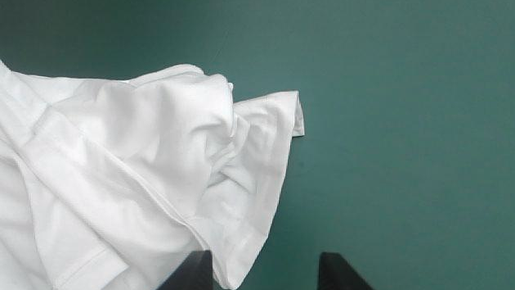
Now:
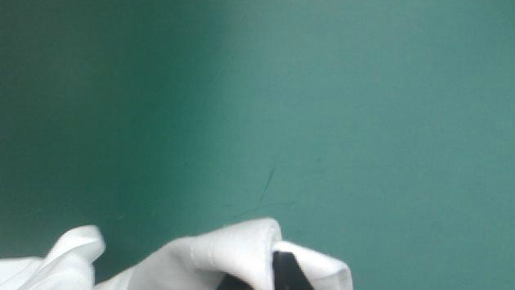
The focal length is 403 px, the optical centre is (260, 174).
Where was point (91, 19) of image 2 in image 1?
[63, 11]
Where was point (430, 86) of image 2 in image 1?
[408, 92]
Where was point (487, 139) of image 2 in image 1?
[457, 148]
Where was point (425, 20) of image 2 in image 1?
[408, 20]
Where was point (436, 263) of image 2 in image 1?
[401, 265]
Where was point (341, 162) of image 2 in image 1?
[319, 170]
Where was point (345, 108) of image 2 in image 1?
[325, 115]
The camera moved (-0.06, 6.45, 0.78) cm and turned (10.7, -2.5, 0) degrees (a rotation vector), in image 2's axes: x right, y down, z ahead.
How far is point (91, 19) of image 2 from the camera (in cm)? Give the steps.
In image 1: (63, 11)
Lens distortion: small
Without the rotation = (63, 11) rotated by (-10.7, 2.5, 0) degrees = (94, 96)
Disparity in y = 96 - 19 = 77 px
Pixels from centre = 96 - 174 = -78 px
Depth = (focal length · move down - pixels from centre · move ahead) / disparity = (403 · 6.45 - (-78) · 0.78) / 77 = (2599.35 - (-60.84)) / 77 = 2660.19 / 77 = 34.5 cm
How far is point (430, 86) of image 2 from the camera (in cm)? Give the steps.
In image 1: (408, 92)
Lens distortion: small
Without the rotation = (408, 92) rotated by (-10.7, 2.5, 0) degrees = (425, 168)
Disparity in y = 168 - 86 = 82 px
Pixels from centre = 168 - 174 = -6 px
Depth = (focal length · move down - pixels from centre · move ahead) / disparity = (403 · 6.45 - (-6) · 0.78) / 82 = (2599.35 - (-4.68)) / 82 = 2604.03 / 82 = 31.8 cm
